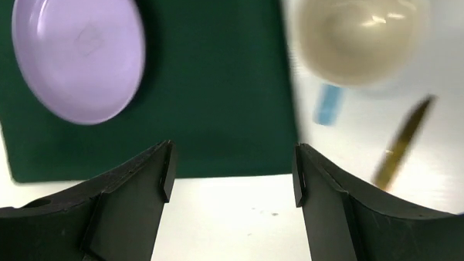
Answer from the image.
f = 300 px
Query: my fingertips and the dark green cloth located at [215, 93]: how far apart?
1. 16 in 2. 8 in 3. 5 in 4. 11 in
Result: 2.
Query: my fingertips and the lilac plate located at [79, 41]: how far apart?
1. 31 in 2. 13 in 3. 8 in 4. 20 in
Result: 2.
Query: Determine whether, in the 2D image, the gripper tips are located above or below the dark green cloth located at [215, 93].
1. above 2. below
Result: 2.
